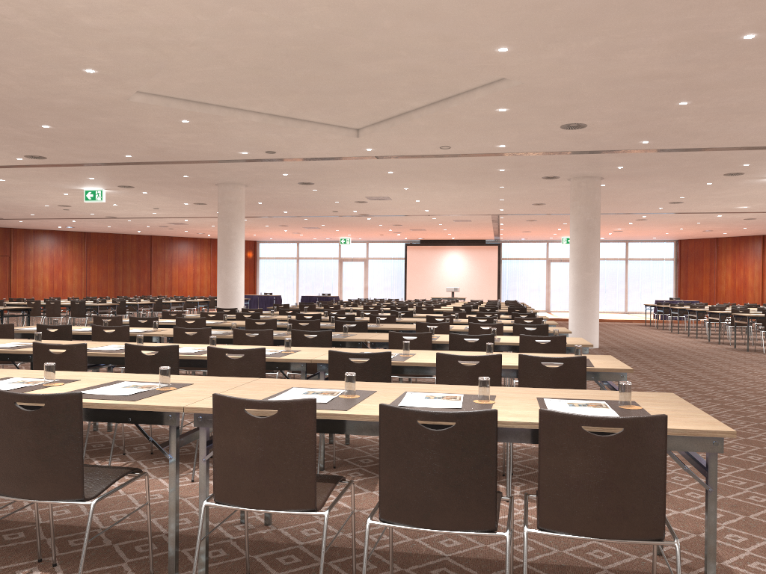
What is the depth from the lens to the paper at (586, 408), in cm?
299.2
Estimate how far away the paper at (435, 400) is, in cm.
315.4
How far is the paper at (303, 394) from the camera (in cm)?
325.9
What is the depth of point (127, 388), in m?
3.407
